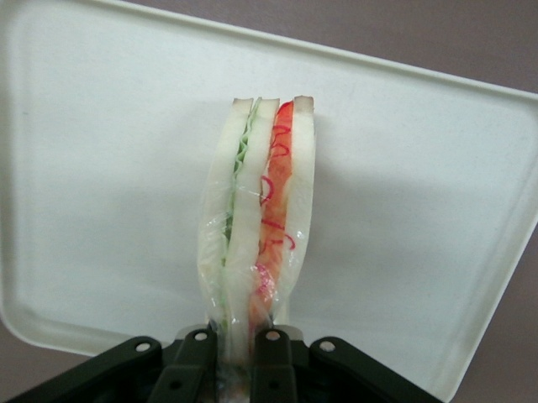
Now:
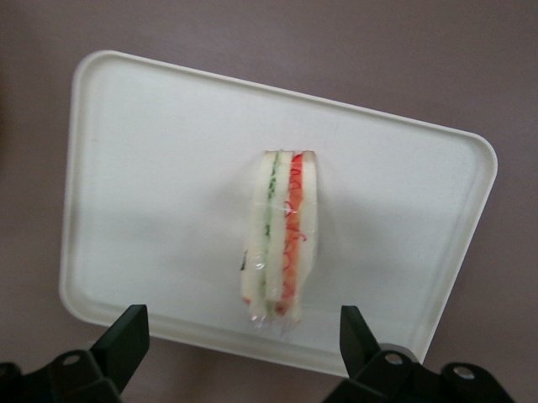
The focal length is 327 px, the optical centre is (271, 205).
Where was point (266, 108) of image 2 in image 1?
[256, 65]
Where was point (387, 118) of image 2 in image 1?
[421, 77]
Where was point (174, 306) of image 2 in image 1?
[145, 324]
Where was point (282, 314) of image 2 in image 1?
moved
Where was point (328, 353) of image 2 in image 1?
hidden
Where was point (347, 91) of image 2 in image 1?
[367, 38]
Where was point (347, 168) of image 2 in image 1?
[366, 146]
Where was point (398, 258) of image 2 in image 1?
[429, 263]
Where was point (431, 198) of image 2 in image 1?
[477, 186]
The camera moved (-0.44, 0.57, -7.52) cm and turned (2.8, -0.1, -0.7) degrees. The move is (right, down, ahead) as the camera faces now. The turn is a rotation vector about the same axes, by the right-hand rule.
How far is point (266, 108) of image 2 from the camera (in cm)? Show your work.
Match in image 1: (256, 65)
Lens distortion: small
Corrected for the turn = (256, 65) rotated by (-2.8, 0.1, 0.7) degrees = (258, 83)
Shift in y = 83 - 108 = -25 px
Pixels from centre = 83 - 205 = -122 px
Depth = (focal length * move down - pixels from centre * move ahead) / shift = (327 * 0.57 - (-122) * (-7.52)) / (-25) = (186.39 - 917.44) / (-25) = -731.05 / (-25) = 29.2 cm
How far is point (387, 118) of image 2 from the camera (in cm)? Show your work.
Match in image 1: (421, 77)
Lens distortion: small
Corrected for the turn = (421, 77) rotated by (-2.8, 0.1, 0.7) degrees = (420, 97)
Shift in x = 420 - 387 = 33 px
Pixels from centre = 420 - 271 = 149 px
Depth = (focal length * move right - pixels from centre * move ahead) / shift = (327 * (-0.44) - 149 * (-7.52)) / 33 = (-143.88 - (-1120.48)) / 33 = 976.6 / 33 = 29.6 cm
